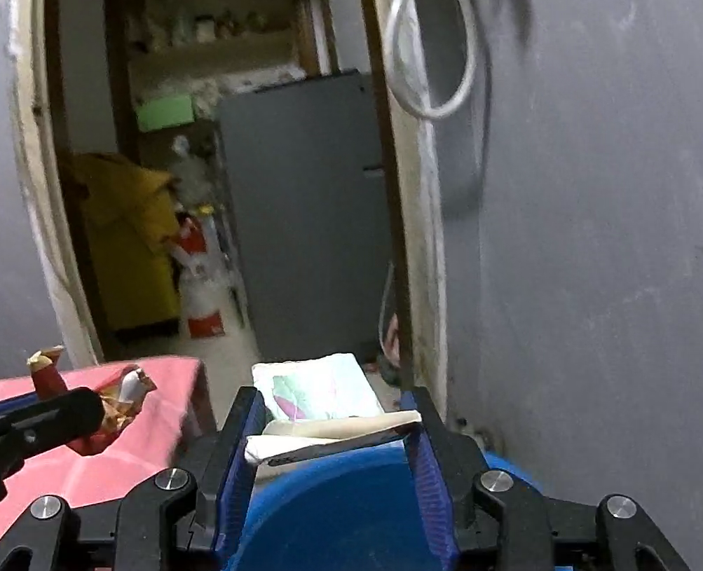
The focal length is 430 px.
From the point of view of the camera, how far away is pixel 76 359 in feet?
2.380

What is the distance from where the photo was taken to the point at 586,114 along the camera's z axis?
0.495 meters

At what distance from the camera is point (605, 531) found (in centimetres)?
5.8

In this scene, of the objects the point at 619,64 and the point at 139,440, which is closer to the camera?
the point at 139,440

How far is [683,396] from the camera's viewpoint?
0.404 meters

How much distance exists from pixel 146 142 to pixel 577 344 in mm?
1786

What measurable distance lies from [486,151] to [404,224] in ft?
0.743

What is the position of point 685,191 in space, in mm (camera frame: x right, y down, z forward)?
(378, -104, 369)

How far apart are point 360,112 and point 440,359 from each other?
0.686 metres

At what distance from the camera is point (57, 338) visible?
699mm

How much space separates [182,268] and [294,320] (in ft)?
2.174

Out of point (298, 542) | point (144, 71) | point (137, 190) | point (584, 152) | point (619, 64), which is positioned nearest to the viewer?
point (298, 542)

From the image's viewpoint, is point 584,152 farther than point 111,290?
No

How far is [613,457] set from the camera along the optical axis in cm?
53.7

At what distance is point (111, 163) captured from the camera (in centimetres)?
149.0

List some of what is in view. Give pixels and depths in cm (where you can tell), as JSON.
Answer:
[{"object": "open doorway", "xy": [219, 100]}, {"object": "grey fridge", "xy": [303, 198], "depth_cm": 112.2}]

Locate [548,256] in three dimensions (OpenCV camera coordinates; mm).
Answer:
(324, -48, 655)

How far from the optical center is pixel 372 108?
1126 millimetres
